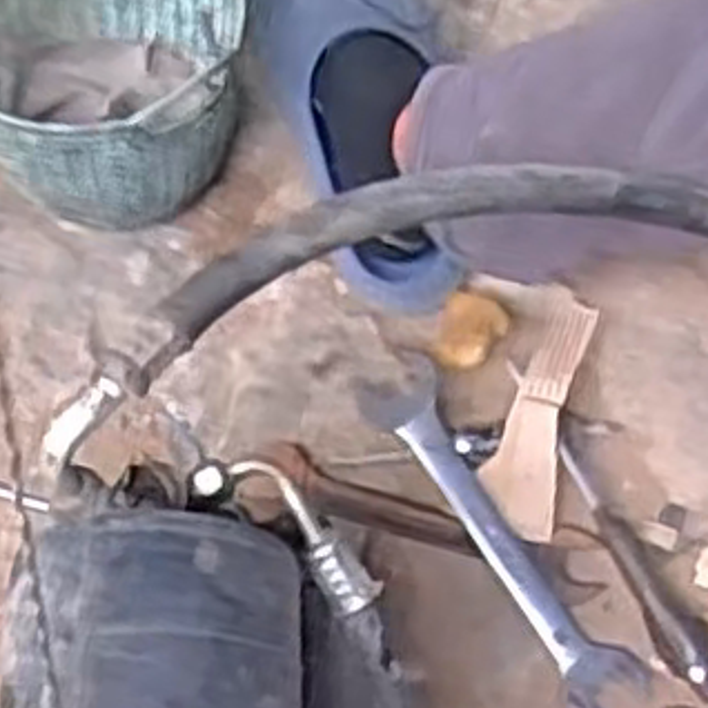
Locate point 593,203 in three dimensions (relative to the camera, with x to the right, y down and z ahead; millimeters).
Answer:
(110, -69, 674)

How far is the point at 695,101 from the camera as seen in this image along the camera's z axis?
2.299 ft

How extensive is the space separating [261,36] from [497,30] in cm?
18.5

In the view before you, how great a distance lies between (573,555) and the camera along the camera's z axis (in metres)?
0.883

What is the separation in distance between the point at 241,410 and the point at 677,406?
11.06 inches

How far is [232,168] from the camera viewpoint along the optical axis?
101.5cm

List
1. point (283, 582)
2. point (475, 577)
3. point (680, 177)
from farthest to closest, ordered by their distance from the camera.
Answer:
point (475, 577), point (680, 177), point (283, 582)

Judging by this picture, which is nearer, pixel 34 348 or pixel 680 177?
pixel 680 177

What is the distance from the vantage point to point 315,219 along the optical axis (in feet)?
2.110

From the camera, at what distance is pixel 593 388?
3.085 feet

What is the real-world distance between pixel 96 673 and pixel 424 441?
373 millimetres

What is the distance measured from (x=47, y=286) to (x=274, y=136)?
0.188 m

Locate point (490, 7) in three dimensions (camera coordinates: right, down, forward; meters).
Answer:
(0.099, -0.250, 1.072)

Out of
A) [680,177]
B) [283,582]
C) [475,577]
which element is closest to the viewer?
[283,582]

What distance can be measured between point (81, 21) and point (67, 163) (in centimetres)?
16.0

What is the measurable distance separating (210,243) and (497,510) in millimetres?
280

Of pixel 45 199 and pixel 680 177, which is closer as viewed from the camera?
pixel 680 177

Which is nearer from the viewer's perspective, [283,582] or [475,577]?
[283,582]

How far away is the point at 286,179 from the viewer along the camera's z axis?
101.8cm

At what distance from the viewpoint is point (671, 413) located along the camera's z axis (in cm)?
93.1

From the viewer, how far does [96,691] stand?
0.558 meters

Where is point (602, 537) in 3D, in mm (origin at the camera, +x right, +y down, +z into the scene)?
(153, 113, 887)

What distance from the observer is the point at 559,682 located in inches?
33.53
